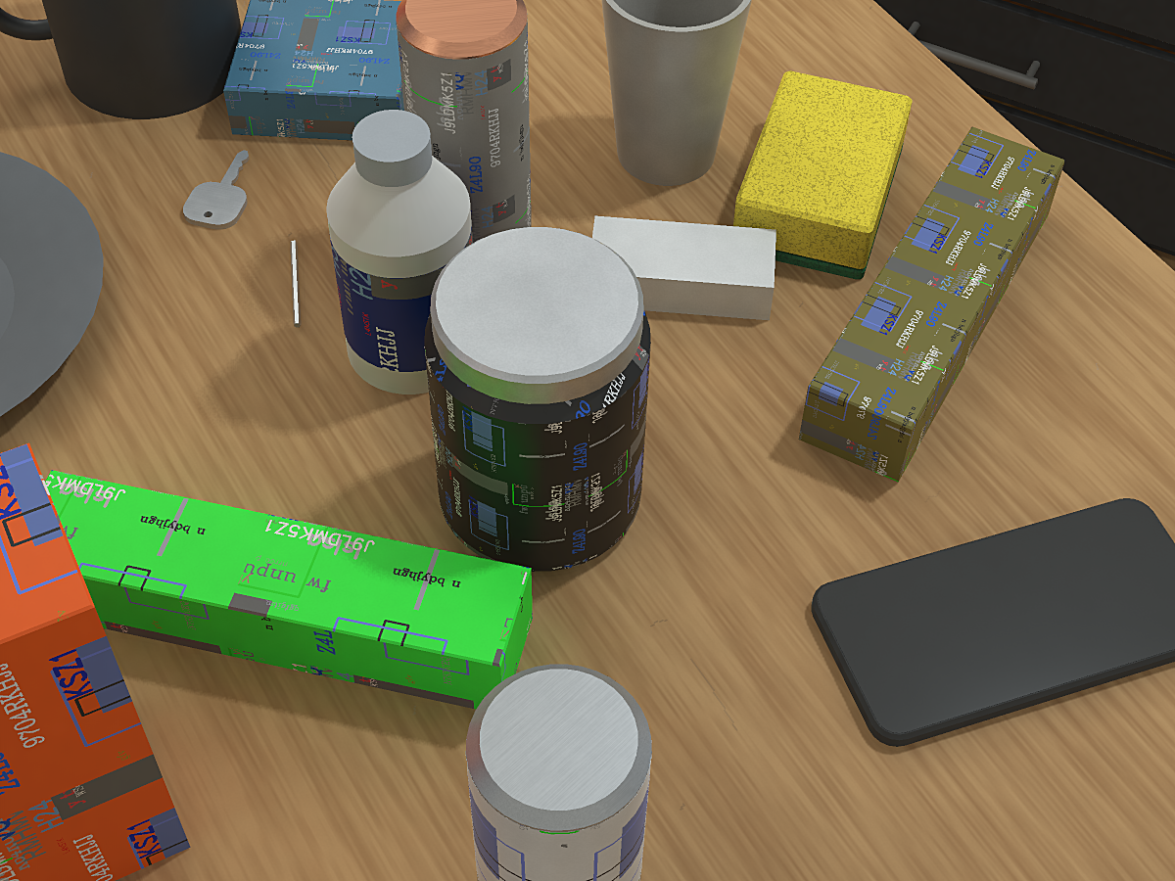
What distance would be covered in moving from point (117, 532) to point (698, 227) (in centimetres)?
29.1

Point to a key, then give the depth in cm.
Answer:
(218, 200), 80.0 cm

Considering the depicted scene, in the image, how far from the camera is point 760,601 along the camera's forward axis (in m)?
0.669

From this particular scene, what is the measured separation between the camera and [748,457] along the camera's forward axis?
0.713 metres

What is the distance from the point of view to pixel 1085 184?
1.779 meters

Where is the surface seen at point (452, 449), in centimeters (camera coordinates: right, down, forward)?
(-5.0, 0.3, 63.1)

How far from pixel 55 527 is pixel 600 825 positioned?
0.180m

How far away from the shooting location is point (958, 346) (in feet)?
2.313

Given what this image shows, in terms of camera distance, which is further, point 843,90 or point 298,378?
point 843,90

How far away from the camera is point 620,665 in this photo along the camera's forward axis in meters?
0.650

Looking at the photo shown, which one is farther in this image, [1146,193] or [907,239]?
[1146,193]

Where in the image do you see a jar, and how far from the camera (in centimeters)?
[539,396], 59.0 centimeters

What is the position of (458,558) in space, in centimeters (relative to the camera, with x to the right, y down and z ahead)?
(-4.8, 4.4, 63.6)

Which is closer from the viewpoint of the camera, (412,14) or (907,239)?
(412,14)

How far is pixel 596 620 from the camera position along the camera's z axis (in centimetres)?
66.3

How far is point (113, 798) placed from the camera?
554mm

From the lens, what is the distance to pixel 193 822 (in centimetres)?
60.8

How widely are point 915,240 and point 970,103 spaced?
0.484 ft

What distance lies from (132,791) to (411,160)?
0.254 meters
